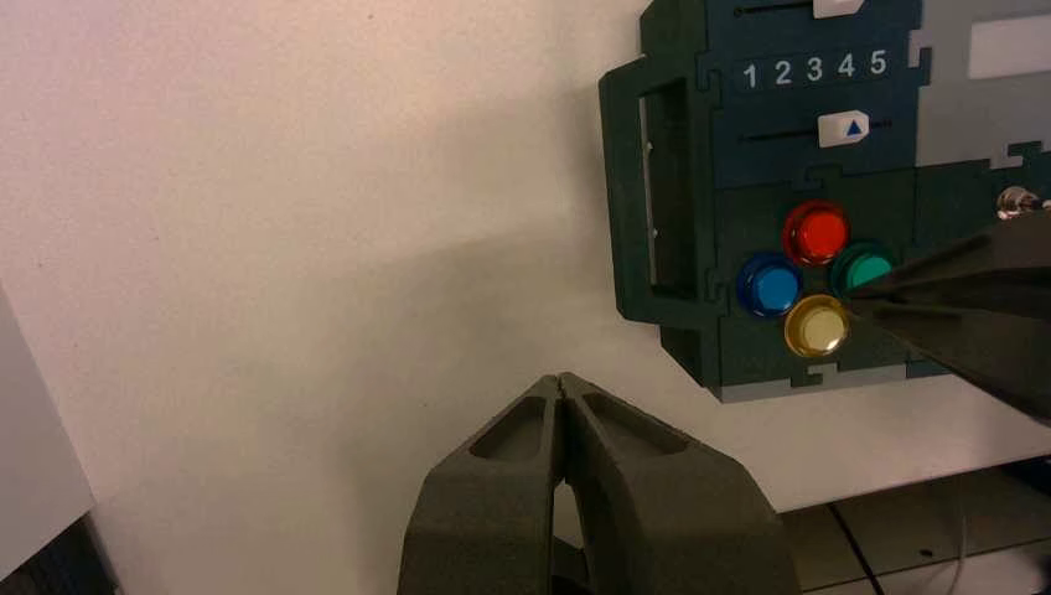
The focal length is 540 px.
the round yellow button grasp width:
3.1 centimetres
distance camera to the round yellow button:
26.5 centimetres
